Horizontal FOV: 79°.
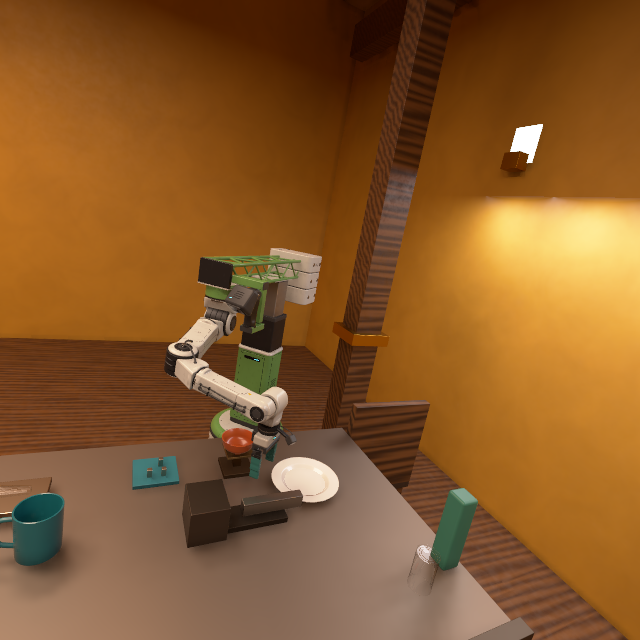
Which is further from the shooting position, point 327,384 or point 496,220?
point 327,384

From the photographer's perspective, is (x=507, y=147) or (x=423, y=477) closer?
(x=507, y=147)

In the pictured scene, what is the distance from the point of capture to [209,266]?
146.2cm

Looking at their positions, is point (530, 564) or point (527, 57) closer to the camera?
point (530, 564)

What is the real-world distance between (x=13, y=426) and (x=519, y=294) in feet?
10.957

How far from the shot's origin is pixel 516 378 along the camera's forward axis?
238.3 centimetres

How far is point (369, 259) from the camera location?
7.308 feet

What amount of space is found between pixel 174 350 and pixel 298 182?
3752 millimetres

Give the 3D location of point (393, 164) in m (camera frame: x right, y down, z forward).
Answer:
(0.399, -0.845, 2.088)

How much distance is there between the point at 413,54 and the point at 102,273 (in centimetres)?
346.8

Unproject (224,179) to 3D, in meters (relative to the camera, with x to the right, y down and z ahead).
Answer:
(-1.036, -1.525, 4.171)

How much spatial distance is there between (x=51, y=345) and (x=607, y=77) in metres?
4.755

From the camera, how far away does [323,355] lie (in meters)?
4.701

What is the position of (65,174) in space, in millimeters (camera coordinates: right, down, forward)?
(-2371, -1356, 3581)

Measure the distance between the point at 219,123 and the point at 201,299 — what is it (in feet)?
6.195

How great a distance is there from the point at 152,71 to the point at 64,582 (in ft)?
13.680

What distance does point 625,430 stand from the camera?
185.5cm

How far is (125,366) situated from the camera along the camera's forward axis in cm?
362.3

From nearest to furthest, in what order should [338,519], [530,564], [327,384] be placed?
[338,519] → [530,564] → [327,384]

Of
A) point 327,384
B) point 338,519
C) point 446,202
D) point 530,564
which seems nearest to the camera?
point 338,519

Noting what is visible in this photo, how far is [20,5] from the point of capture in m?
3.138

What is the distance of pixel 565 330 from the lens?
213.4 cm

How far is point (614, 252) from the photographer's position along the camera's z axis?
76.37 inches
